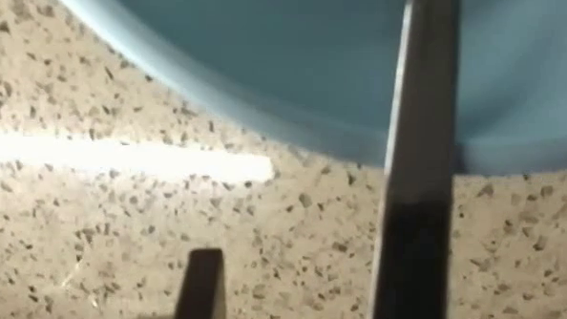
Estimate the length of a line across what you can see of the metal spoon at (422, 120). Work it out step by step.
Real size ≈ 1.1 cm
Opposite edges: (391, 118), (456, 123)
Size in pixels = √((456 - 391)² + (123 - 118)²) = 65 px
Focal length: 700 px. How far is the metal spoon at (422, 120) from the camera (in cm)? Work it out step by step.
Depth = focal length · real size / size in pixels = 700 · 1.1 / 65 = 11.8 cm
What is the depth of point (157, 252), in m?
0.235
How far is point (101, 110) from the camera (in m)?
0.212
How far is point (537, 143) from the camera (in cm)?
12.4
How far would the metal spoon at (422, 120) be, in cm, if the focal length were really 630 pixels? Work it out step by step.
Depth = focal length · real size / size in pixels = 630 · 1.1 / 65 = 10.7 cm
